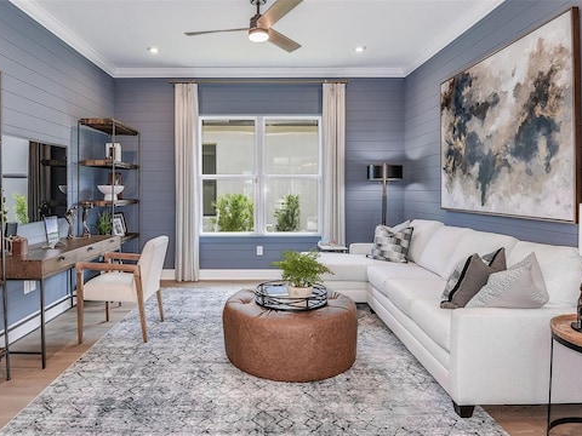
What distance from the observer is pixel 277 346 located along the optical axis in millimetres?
2758

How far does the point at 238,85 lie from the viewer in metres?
5.98

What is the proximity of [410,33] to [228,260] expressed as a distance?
3665mm

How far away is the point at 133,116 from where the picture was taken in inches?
232

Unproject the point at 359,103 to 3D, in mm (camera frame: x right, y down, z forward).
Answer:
(948, -1604, 6103)

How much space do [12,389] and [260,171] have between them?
13.7 feet

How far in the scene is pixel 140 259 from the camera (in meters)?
3.65

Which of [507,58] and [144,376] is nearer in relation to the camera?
[144,376]

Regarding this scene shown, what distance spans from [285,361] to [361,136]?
4.08 metres

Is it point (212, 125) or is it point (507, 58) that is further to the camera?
point (212, 125)

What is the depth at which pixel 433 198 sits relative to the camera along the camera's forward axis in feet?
17.0

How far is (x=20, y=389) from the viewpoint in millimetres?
2619

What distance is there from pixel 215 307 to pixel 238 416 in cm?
231

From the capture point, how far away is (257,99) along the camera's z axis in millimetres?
6020

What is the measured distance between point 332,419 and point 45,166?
11.1 ft

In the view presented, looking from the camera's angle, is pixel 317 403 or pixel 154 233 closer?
pixel 317 403

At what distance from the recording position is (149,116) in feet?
19.4

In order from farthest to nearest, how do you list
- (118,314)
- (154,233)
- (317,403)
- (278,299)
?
(154,233) > (118,314) > (278,299) > (317,403)

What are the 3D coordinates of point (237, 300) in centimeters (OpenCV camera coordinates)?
(-41, 62, 318)

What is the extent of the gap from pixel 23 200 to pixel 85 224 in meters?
0.99

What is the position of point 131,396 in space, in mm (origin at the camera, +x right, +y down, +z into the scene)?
(-976, 1094, 2561)

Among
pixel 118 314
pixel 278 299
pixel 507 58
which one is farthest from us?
pixel 118 314

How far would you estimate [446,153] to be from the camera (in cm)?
472
